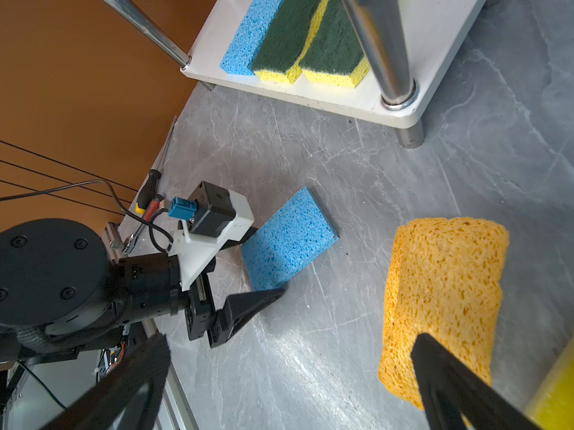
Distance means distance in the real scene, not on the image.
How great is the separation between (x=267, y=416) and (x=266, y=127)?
1.180 feet

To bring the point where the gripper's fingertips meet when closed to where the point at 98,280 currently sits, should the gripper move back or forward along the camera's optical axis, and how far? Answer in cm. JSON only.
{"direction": "forward", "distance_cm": 5.9}

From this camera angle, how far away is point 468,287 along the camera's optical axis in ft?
0.460

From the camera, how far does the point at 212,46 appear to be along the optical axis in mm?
443

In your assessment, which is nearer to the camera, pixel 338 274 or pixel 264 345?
pixel 338 274

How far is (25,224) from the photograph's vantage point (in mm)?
151

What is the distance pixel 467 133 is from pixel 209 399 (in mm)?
400

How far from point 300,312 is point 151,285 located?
149 millimetres

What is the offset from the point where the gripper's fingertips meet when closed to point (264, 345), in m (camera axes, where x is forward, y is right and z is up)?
(0.188, -0.027, -0.094)

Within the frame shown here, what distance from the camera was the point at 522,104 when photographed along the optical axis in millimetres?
200

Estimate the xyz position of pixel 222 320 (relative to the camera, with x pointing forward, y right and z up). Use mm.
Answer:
(236, -61, -95)

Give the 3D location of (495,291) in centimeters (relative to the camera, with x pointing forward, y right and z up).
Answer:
(13.3, 11.8, -4.0)

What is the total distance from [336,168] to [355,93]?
0.286 ft

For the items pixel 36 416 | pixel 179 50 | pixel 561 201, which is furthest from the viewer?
pixel 36 416

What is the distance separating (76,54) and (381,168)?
623mm

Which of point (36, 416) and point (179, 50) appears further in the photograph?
point (36, 416)

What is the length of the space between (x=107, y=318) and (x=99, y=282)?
73 mm

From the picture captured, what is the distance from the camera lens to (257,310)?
27.0 cm

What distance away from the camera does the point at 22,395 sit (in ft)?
2.149

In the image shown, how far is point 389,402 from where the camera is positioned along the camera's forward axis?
0.658 feet

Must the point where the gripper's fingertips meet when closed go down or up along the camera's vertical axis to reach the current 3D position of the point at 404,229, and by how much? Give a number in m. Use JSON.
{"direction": "up", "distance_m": 0.037}

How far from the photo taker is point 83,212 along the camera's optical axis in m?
0.618

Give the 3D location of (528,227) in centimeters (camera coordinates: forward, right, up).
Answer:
(17.9, 18.5, -0.9)

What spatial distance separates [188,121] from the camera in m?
0.563

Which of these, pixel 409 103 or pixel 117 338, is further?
pixel 117 338

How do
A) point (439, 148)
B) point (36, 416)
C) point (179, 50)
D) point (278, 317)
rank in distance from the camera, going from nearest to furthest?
1. point (439, 148)
2. point (278, 317)
3. point (179, 50)
4. point (36, 416)

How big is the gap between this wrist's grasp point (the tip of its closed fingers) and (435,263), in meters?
0.111
